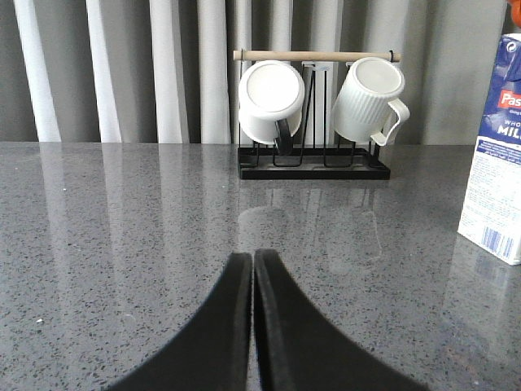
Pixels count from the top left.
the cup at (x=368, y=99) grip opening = 0.100 m
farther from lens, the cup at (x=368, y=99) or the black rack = The black rack
